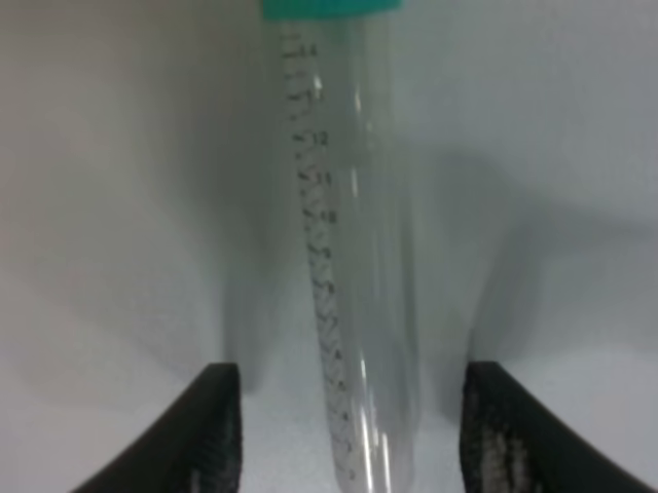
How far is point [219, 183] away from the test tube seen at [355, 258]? Approx. 1.3 inches.
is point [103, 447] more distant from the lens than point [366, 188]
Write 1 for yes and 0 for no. 1
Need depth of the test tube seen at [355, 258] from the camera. Approx. 5.4 inches.
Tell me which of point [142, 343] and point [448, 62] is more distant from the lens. Point [142, 343].
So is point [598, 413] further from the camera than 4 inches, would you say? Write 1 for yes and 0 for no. 1
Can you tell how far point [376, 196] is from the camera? Approx. 5.3 inches.
